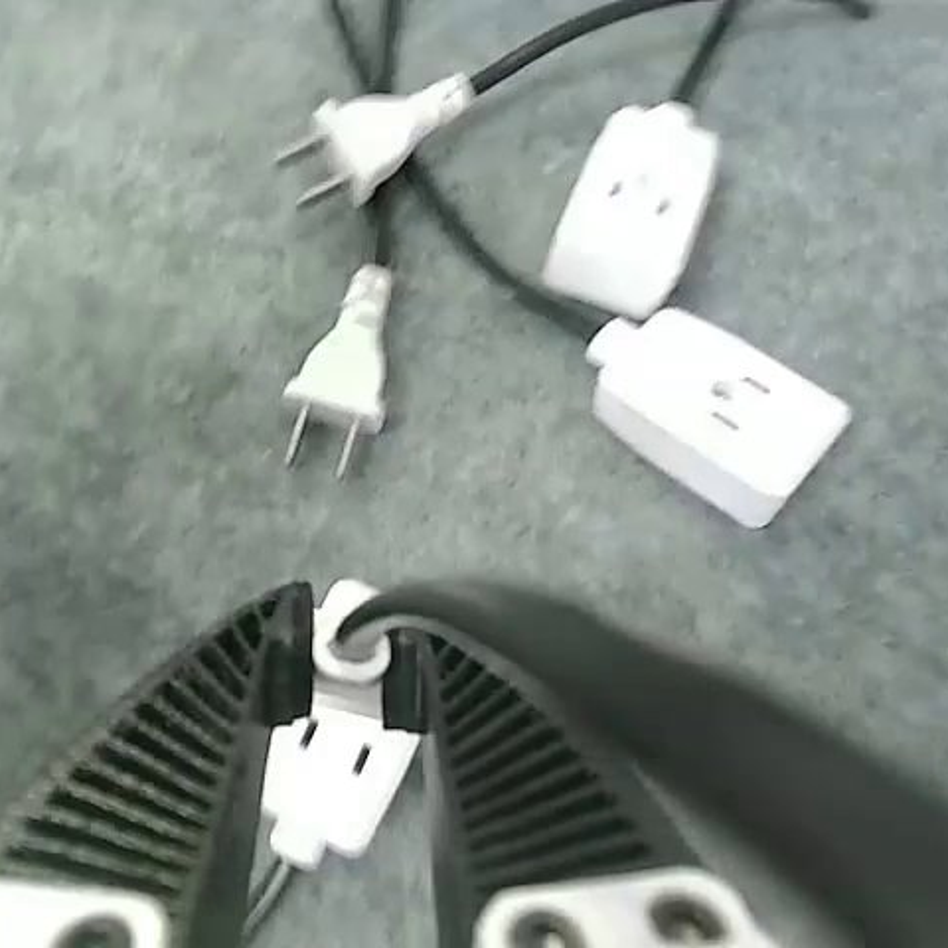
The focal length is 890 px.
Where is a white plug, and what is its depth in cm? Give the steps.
Position in the image: (696, 399)
Edge pixels: (600, 332), (808, 473)
Size in pixels = sqrt((808 - 600)**2 + (473 - 332)**2) = 251 px
True size ~ 5.7 cm
Depth = focal length * true size / size in pixels = 890 * 5.7 / 251 = 20.2 cm
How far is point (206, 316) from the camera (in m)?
0.229
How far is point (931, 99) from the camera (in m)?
0.249
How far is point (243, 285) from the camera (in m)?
0.232
